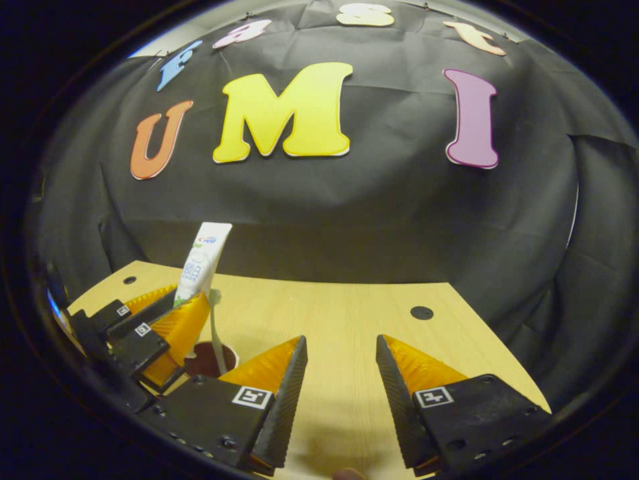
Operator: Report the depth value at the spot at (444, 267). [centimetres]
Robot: That's 48.2 cm.
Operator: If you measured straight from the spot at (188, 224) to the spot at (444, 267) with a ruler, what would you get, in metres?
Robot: About 0.715 m apart.
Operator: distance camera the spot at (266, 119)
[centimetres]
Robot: 42.9 cm or so.
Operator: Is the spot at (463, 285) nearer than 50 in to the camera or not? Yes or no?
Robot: yes
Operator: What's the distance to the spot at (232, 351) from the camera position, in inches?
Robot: I'd say 8.0 in.
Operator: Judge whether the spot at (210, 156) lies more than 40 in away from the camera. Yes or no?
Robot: no
